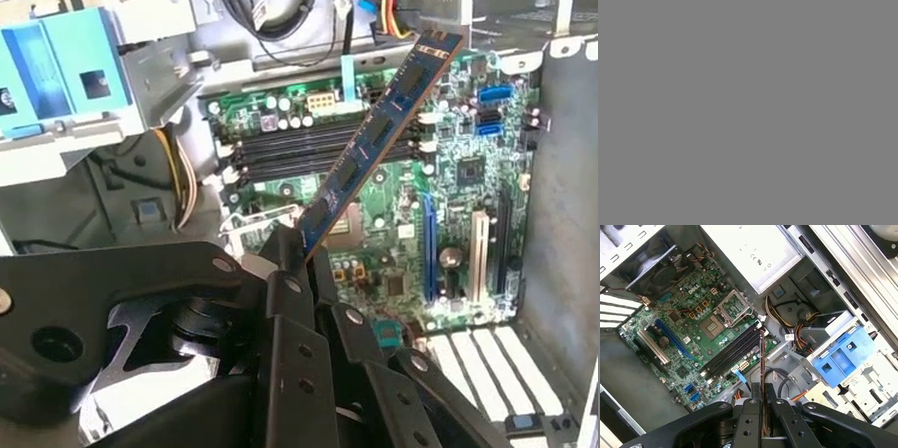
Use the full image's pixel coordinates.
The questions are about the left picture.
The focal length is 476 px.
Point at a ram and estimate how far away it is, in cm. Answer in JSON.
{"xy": [375, 133], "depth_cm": 14.0}
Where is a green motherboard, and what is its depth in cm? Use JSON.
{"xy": [460, 162], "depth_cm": 37.0}
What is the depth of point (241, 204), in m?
0.389
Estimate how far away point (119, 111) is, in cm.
21.4
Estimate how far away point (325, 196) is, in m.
0.154
